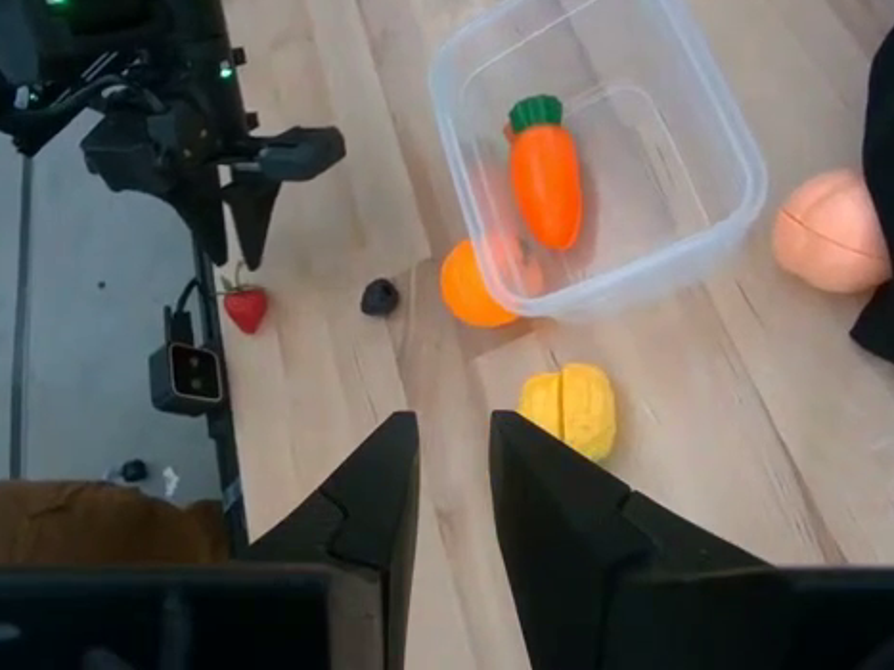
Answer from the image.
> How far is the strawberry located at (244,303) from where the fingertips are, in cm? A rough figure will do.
39 centimeters
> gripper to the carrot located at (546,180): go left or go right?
right
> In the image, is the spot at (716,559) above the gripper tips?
no
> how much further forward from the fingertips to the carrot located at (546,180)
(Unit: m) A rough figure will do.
0.25 meters
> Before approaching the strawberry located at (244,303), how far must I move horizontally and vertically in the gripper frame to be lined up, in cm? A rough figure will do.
left: 13 centimeters and down: 9 centimeters
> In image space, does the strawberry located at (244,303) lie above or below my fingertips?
above
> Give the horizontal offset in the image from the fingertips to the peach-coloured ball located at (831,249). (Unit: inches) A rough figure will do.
right: 7 inches
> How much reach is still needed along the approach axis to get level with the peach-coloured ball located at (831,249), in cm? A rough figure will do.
16 centimeters
